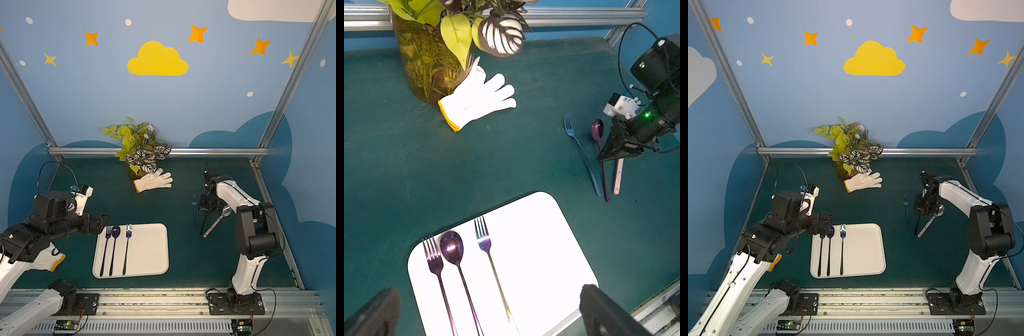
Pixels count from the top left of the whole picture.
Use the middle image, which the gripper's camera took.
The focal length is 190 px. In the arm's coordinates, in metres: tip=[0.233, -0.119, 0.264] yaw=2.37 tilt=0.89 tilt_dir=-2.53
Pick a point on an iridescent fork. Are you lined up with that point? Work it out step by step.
Iridescent fork: pixel (483, 241)
Where the gripper would land if it went straight down: (458, 272)
Gap right in the picture ~ 0.043 m
Gap up in the picture ~ 0.047 m
Picture right, in the arm's axes = (cos(yaw), sin(yaw)) = (cos(2.37), sin(2.37)) = (-0.717, 0.697)
Picture up, in the arm's axes = (-sin(yaw), cos(yaw)) = (-0.697, -0.717)
Move = gap right * picture right + gap up * picture up = 0.043 * (-0.717, 0.697) + 0.047 * (-0.697, -0.717) = (-0.064, -0.004) m
New position = tip + move = (0.233, -0.119) + (-0.064, -0.004) = (0.169, -0.123) m
Length of the move = sqrt((-0.064)**2 + (-0.004)**2) = 0.064 m
Lined up (within 0.02 m)? 0.064 >= 0.02, so no
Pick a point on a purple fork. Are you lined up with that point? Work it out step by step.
Purple fork: pixel (432, 259)
Where the gripper would land if it went straight down: (458, 272)
Gap right in the picture ~ -0.044 m
Gap up in the picture ~ 0.019 m
Picture right, in the arm's axes = (cos(yaw), sin(yaw)) = (cos(2.37), sin(2.37)) = (-0.717, 0.697)
Picture up, in the arm's axes = (-sin(yaw), cos(yaw)) = (-0.697, -0.717)
Move = gap right * picture right + gap up * picture up = -0.044 * (-0.717, 0.697) + 0.019 * (-0.697, -0.717) = (0.018, -0.044) m
New position = tip + move = (0.233, -0.119) + (0.018, -0.044) = (0.251, -0.163) m
Length of the move = sqrt(0.018**2 + (-0.044)**2) = 0.048 m
Lined up (within 0.02 m)? 0.048 >= 0.02, so no
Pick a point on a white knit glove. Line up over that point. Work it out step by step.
White knit glove: pixel (478, 98)
Where the gripper would land if it went straight down: (458, 272)
Gap right in the picture ~ 0.023 m
Gap up in the picture ~ 0.338 m
Picture right, in the arm's axes = (cos(yaw), sin(yaw)) = (cos(2.37), sin(2.37)) = (-0.717, 0.697)
Picture up, in the arm's axes = (-sin(yaw), cos(yaw)) = (-0.697, -0.717)
Move = gap right * picture right + gap up * picture up = 0.023 * (-0.717, 0.697) + 0.338 * (-0.697, -0.717) = (-0.252, -0.226) m
New position = tip + move = (0.233, -0.119) + (-0.252, -0.226) = (-0.019, -0.345) m
Length of the move = sqrt((-0.252)**2 + (-0.226)**2) = 0.338 m
Already lined up (within 0.02 m)? 0.338 >= 0.02, so no
